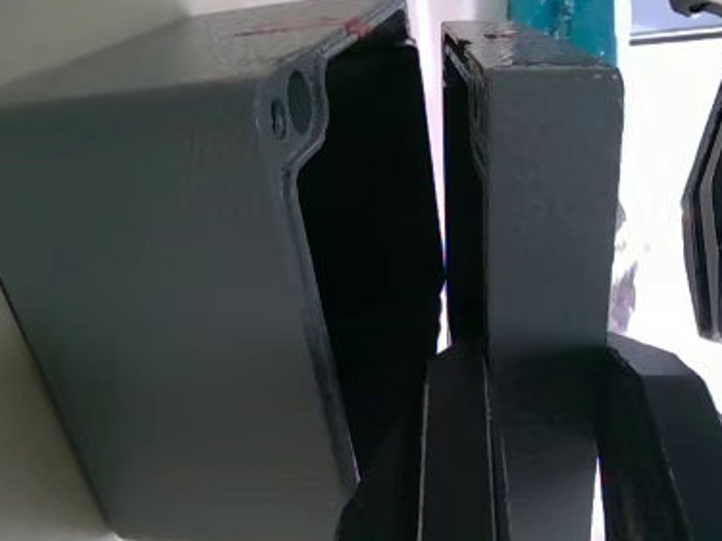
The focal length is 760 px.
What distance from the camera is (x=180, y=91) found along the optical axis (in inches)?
3.36

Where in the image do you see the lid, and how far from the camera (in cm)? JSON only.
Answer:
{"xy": [543, 218], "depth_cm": 8.5}

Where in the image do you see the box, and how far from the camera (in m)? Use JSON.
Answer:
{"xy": [170, 287], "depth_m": 0.095}

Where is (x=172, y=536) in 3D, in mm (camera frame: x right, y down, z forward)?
(-29, 41, 115)

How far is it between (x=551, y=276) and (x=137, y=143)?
4.9 centimetres

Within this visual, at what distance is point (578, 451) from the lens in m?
0.096

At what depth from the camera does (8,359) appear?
0.100 meters

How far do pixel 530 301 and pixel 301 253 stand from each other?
0.028m

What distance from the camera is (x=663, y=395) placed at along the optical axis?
75 mm

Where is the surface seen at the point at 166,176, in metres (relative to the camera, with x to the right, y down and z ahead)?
(-0.022, -0.011, 0.088)

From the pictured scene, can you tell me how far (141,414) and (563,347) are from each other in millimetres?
57

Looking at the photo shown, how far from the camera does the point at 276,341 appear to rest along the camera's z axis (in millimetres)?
94

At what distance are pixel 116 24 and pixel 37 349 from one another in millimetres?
56

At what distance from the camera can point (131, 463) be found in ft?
0.359

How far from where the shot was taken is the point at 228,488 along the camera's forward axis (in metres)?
0.108

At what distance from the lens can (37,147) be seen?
91 millimetres
